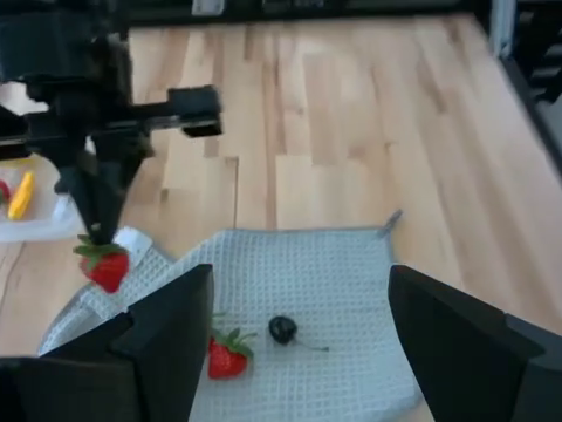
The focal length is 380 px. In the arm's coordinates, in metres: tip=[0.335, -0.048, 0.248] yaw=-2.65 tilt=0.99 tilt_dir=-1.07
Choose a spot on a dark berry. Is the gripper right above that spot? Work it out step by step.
Dark berry: at (282, 328)
Going straight down, the gripper lands at: (287, 418)
Gap right in the image ≈ -0.003 m
Gap up in the image ≈ 0.066 m
Image right, in the arm's axes = (cos(yaw), sin(yaw)) = (cos(-2.65), sin(-2.65)) = (-0.882, -0.472)
Image up, in the arm's axes = (-sin(yaw), cos(yaw)) = (0.472, -0.882)
Move = gap right × image right + gap up × image up = -0.003 × (-0.882, -0.472) + 0.066 × (0.472, -0.882) = (0.034, -0.057) m
Goal = tip + move = (0.335, -0.048) + (0.034, -0.057) = (0.369, -0.105) m
Length of the move = √(0.034² + (-0.057)²) = 0.066 m
Lined up (within 0.02 m)? 0.066 ≥ 0.02, so no
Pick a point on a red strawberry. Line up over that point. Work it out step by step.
Red strawberry: at (107, 269)
Going straight down, the gripper lands at: (287, 418)
Gap right in the image ≈ -0.127 m
Gap up in the image ≈ 0.078 m
Image right, in the arm's axes = (cos(yaw), sin(yaw)) = (cos(-2.65), sin(-2.65)) = (-0.882, -0.472)
Image up, in the arm's axes = (-sin(yaw), cos(yaw)) = (0.472, -0.882)
Move = gap right × image right + gap up × image up = -0.127 × (-0.882, -0.472) + 0.078 × (0.472, -0.882) = (0.149, -0.009) m
Goal = tip + move = (0.335, -0.048) + (0.149, -0.009) = (0.484, -0.057) m
Length of the move = √(0.149² + (-0.009)²) = 0.149 m
Lined up before the move (within 0.02 m)? 0.149 ≥ 0.02, so no
